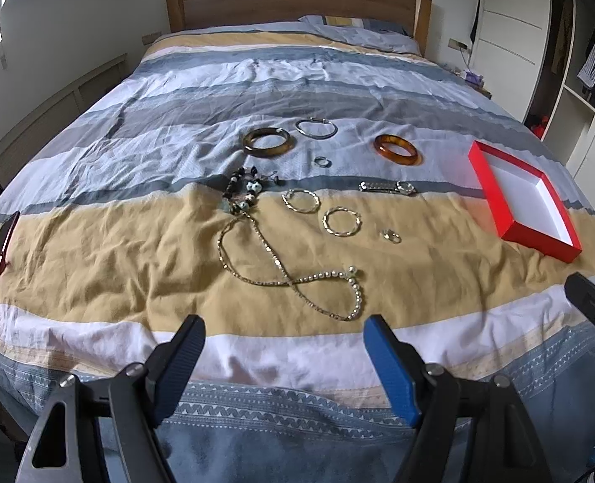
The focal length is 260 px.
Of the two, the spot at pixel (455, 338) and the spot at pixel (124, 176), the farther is the spot at pixel (124, 176).
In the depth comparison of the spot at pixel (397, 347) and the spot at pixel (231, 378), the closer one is the spot at pixel (397, 347).
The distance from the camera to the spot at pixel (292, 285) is 8.5 inches.
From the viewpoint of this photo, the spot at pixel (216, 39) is 40.2 inches away.
